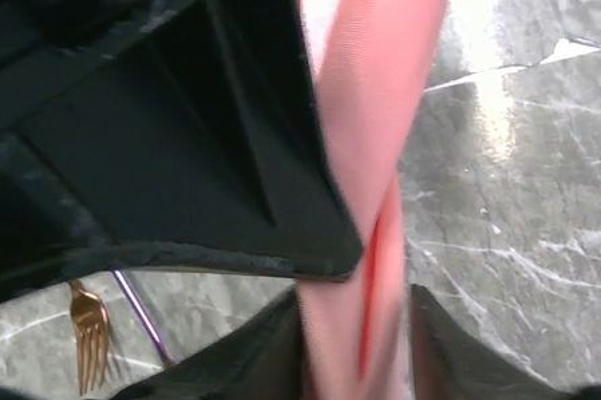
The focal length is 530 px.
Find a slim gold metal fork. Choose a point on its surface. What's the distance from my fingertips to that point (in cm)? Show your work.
Where the fingertips would meet: at (356, 298), depth: about 14.9 cm
Slim gold metal fork: at (90, 316), depth: about 31.5 cm
Ahead = object depth - fingertip depth = 31.5 - 14.9 = 16.6 cm
Right of the fingertips: about -16.7 cm
Down from the fingertips: about 3.2 cm
Total distance = sqrt(ahead^2 + right^2 + down^2) = sqrt(16.6^2 + (-16.7)^2 + 3.2^2) = 23.8 cm
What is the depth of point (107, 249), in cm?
6.8
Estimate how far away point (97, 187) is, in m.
0.073
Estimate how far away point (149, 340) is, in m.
0.310
